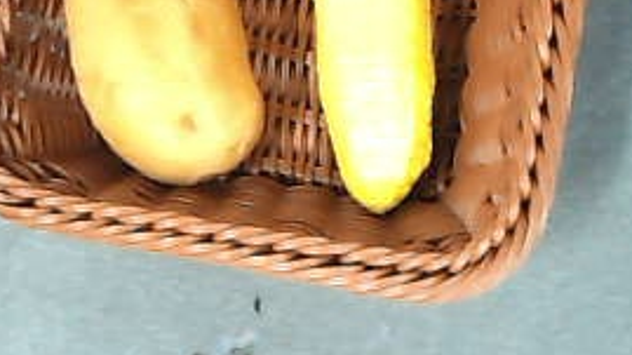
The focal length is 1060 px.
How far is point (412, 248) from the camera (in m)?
0.312
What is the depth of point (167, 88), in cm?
33.3
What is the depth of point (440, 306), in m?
0.366
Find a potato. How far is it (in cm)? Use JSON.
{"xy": [165, 83], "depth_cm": 33.3}
